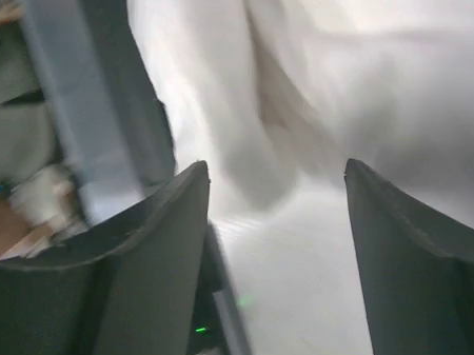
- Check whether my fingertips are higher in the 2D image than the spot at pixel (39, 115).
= no
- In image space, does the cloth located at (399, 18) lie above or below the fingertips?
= above
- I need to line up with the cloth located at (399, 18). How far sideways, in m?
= right: 0.040
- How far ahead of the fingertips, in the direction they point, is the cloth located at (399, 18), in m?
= 0.025
